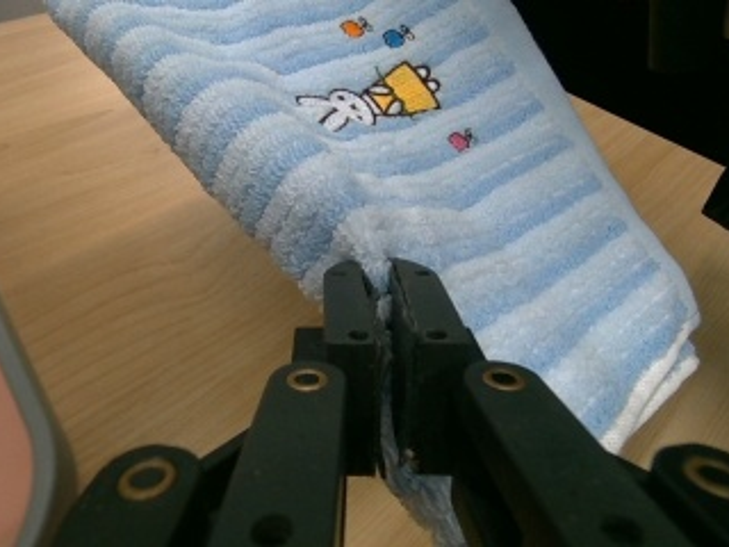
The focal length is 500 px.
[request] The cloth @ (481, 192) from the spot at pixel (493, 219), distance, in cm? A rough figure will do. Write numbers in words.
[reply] one centimetre
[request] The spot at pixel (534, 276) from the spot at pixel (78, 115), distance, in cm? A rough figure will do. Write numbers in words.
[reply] thirty-three centimetres
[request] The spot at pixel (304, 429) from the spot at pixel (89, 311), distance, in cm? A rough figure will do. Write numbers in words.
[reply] twenty-one centimetres
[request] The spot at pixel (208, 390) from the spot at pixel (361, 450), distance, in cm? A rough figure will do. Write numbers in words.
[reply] fifteen centimetres
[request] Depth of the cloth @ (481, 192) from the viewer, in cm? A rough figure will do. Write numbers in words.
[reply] seventeen centimetres
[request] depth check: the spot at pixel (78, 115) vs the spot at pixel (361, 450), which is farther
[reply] the spot at pixel (78, 115)
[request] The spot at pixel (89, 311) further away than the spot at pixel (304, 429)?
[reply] yes
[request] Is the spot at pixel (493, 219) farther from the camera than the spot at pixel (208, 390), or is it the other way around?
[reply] the spot at pixel (208, 390)
